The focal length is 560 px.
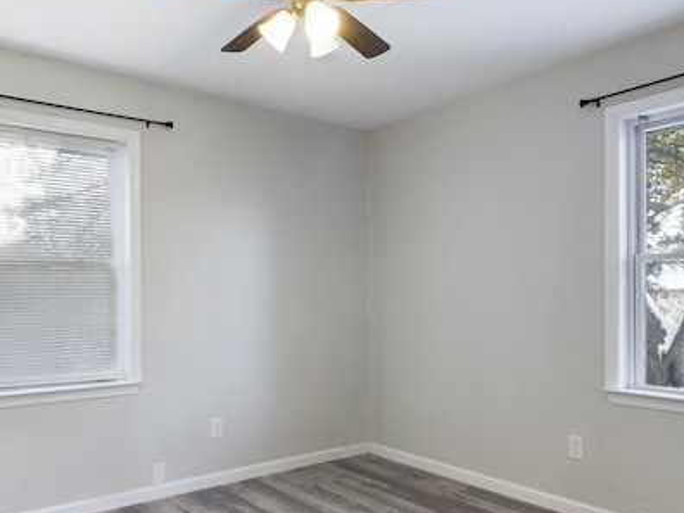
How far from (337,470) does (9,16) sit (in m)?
3.35

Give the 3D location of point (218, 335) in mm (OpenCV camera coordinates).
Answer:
(-834, 539, 3697)

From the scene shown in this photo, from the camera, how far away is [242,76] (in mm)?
3489

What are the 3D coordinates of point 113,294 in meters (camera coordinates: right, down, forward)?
(-1.39, 0.23, 3.30)

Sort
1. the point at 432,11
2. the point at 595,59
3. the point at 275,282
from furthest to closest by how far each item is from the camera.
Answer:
1. the point at 275,282
2. the point at 595,59
3. the point at 432,11

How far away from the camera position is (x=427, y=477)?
3821 mm

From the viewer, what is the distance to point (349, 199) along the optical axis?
14.8ft

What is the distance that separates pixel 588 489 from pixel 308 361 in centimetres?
200

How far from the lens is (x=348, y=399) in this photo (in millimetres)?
4377

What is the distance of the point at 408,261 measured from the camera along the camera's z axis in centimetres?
425

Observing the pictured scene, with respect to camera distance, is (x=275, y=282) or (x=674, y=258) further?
(x=275, y=282)

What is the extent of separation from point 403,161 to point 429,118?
36cm

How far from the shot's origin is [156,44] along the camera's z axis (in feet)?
9.90

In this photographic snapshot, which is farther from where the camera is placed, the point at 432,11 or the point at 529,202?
the point at 529,202

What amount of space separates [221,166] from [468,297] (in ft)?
6.16

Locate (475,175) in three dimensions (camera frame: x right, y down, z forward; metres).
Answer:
(0.87, -0.52, 3.83)

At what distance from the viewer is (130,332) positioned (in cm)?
330

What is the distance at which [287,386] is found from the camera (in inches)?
159

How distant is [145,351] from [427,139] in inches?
96.1

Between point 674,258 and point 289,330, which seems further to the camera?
point 289,330

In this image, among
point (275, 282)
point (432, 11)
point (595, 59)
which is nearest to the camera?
point (432, 11)

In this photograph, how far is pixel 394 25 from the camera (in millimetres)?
2897

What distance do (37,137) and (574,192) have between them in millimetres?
3037
